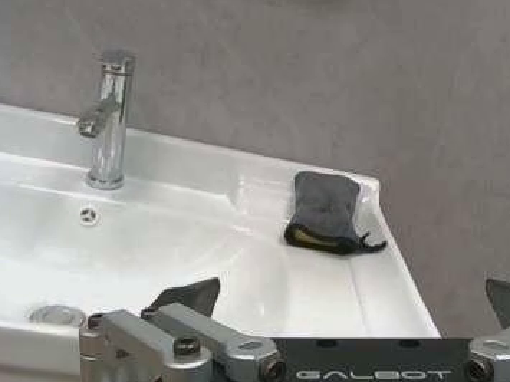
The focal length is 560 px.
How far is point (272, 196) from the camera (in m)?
0.836
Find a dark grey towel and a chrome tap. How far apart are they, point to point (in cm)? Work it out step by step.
Dark grey towel: pixel (322, 227), depth ≈ 70.8 cm
Chrome tap: pixel (101, 124), depth ≈ 66.0 cm
Offset across the image ≈ 29.2 cm
Depth offset = 70.8 - 66.0 = 4.8 cm
Straight-line distance = √(offset across the image² + depth offset²) = √(29.2² + 4.8²) = 29.6 cm
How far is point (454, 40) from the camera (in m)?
0.835
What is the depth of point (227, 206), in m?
0.815
